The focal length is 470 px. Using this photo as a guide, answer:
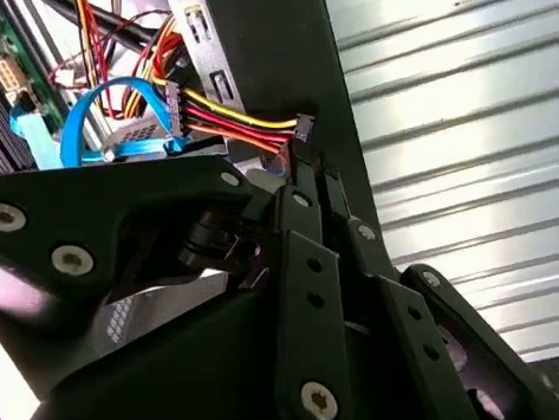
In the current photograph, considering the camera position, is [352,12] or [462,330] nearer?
[462,330]

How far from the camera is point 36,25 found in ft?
0.992

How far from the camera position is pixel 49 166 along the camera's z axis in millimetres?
141

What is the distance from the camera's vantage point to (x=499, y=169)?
377 mm

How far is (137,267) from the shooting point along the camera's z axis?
101mm

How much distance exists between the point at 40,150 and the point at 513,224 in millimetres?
382

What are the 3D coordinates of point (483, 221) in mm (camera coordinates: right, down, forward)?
(175, 10, 403)

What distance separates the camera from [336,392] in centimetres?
6.9

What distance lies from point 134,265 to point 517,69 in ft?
1.079

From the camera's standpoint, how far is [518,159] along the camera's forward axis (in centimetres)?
37.2

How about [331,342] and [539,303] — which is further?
[539,303]

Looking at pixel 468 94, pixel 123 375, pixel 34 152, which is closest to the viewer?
pixel 123 375

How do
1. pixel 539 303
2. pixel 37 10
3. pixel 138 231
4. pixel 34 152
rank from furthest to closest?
pixel 539 303 > pixel 37 10 > pixel 34 152 > pixel 138 231

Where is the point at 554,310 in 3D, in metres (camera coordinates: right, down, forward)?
(0.267, 0.097, 0.455)

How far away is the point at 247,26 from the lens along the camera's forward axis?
0.152 meters

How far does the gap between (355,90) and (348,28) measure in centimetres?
4.4

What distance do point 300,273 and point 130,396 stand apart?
4.0 centimetres

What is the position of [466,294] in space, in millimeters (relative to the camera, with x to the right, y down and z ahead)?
(176, 79, 444)

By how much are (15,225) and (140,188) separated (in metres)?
0.027

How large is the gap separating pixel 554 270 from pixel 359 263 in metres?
0.394

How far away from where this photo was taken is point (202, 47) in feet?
0.519

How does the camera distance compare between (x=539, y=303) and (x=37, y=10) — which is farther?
(x=539, y=303)

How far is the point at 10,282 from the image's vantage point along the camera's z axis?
6.5 cm
